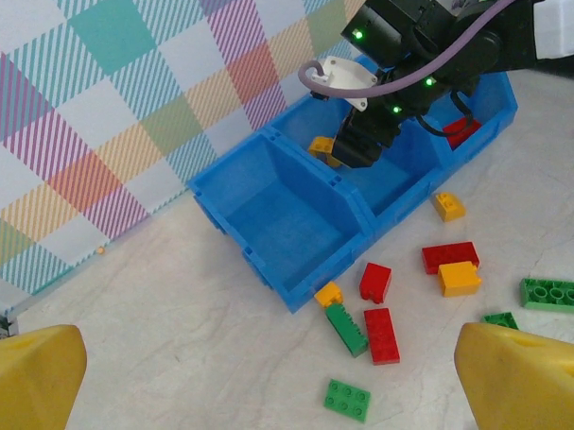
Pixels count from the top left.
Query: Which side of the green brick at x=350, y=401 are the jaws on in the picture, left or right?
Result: left
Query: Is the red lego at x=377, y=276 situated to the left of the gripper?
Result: no
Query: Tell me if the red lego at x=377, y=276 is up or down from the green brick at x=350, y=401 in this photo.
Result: up
